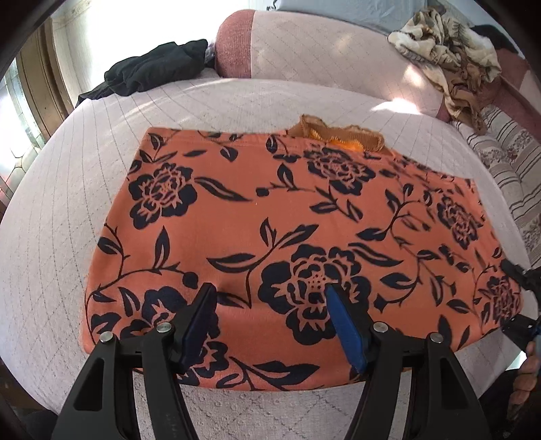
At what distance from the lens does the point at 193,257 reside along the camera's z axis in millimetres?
140

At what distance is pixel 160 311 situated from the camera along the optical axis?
119 mm

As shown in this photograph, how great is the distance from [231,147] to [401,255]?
19.7cm

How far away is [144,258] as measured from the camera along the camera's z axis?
0.445 feet

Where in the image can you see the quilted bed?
[68,203]

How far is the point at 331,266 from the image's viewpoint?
5.70 inches

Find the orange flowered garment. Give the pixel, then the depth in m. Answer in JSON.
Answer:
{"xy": [271, 237], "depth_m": 0.154}

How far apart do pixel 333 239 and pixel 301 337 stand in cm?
7.9

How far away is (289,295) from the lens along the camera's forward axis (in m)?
0.132

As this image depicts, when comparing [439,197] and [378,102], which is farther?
[378,102]

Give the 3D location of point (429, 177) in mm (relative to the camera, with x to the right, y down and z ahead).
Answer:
(232, -81, 228)

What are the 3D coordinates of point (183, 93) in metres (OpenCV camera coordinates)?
(-0.186, -0.300, 0.345)

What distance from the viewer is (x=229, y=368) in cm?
10.5

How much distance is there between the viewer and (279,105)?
1.051 feet

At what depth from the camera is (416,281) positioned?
139 millimetres

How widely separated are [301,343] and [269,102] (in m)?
0.371

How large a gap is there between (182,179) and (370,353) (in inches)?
7.43

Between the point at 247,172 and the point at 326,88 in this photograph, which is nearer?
the point at 247,172

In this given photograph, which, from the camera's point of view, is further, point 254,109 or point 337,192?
point 254,109
